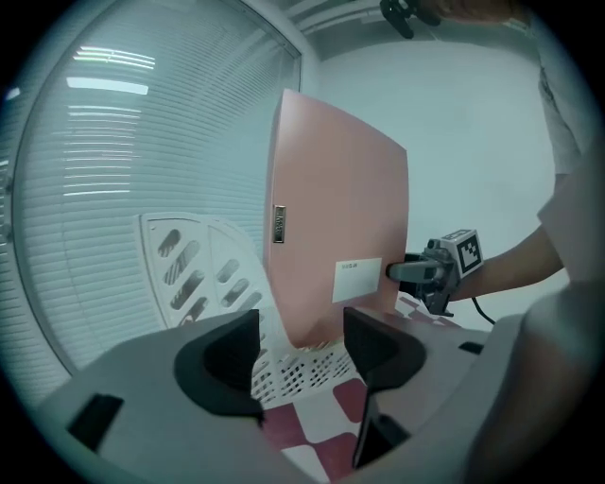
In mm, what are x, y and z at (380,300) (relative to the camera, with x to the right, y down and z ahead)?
(132, 100, 216)

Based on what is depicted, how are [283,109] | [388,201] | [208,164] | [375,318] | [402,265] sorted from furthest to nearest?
[208,164] → [402,265] → [388,201] → [283,109] → [375,318]

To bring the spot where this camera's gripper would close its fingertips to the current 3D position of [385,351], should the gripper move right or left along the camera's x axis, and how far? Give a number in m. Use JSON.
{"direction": "right", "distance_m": 0.030}

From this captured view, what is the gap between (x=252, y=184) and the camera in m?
0.544

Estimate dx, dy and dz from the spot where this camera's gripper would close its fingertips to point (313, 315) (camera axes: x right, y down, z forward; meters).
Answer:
(0.003, 0.026, 0.033)

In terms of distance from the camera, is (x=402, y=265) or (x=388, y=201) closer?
(x=388, y=201)

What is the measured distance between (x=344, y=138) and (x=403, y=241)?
0.641ft

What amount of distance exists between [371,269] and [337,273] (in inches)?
2.76

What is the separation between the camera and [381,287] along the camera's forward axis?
0.213 metres

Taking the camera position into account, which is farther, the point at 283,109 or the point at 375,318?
the point at 283,109

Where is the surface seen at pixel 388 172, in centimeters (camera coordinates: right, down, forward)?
(10.6, -8.5, 15.0)

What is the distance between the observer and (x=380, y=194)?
0.149 metres

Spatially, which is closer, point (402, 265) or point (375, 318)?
point (375, 318)

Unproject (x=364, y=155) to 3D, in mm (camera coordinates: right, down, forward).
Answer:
(68, -96, 138)

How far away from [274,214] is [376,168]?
12.8 centimetres

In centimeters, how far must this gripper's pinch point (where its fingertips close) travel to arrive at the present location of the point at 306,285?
2.9

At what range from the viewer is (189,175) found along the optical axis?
0.343 metres

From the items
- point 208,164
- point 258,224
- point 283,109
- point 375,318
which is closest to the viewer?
point 375,318

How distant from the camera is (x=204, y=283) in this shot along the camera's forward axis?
115 mm

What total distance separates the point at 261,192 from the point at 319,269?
0.539 metres

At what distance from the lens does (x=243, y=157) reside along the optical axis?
19.16 inches

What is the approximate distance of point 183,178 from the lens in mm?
331

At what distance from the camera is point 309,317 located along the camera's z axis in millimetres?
145

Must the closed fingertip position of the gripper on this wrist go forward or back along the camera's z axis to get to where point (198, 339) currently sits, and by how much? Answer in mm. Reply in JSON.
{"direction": "back", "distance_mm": 66}

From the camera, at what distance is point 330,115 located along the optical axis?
123mm

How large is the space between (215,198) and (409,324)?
0.540m

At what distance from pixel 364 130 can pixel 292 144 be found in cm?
9.5
